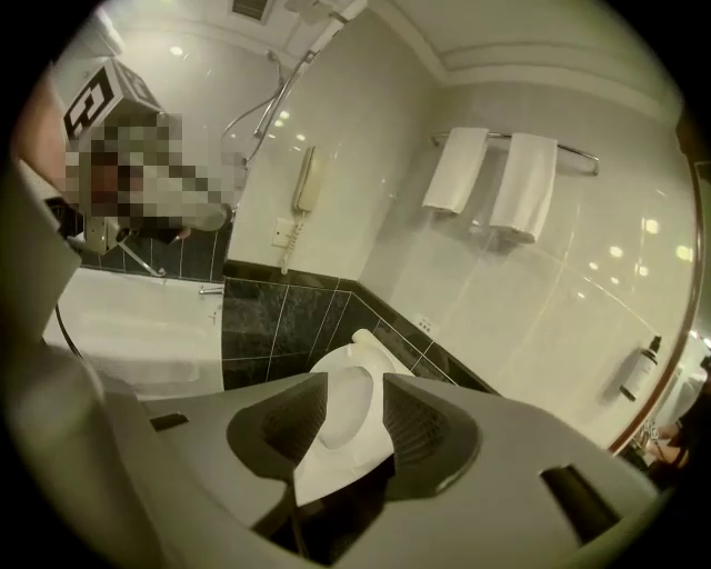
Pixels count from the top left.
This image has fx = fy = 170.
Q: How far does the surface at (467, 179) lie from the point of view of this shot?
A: 0.403 metres.
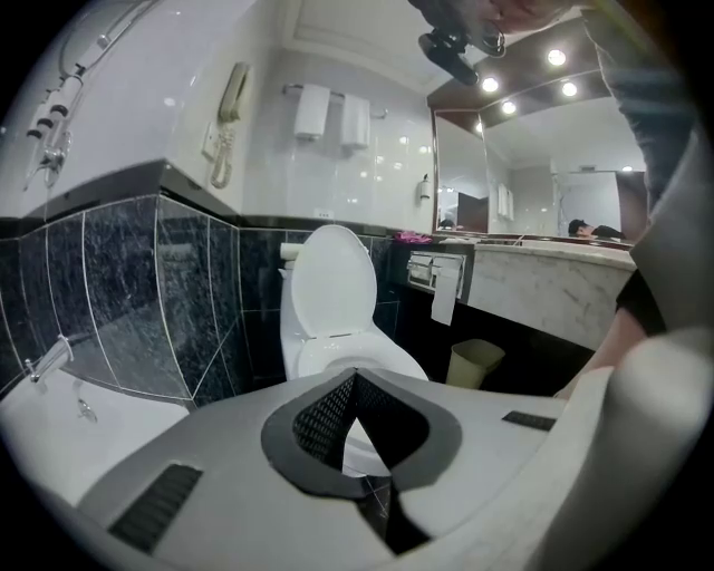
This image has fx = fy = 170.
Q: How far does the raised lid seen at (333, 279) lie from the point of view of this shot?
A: 0.669 metres.
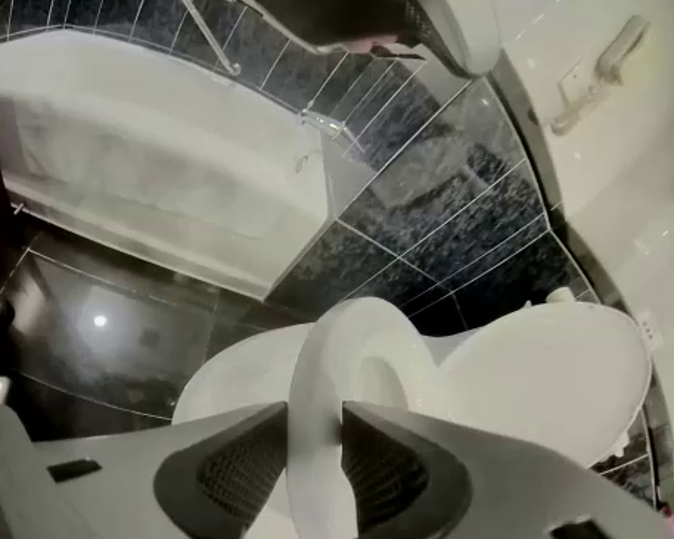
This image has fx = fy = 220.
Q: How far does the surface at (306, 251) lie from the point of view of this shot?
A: 0.591 metres.
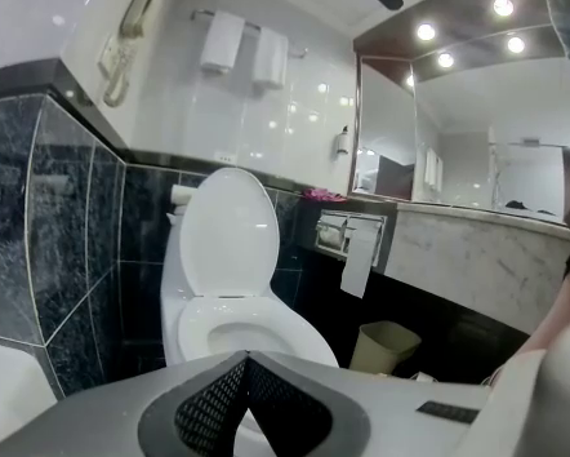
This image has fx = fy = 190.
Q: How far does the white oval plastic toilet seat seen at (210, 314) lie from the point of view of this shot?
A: 0.477 metres.
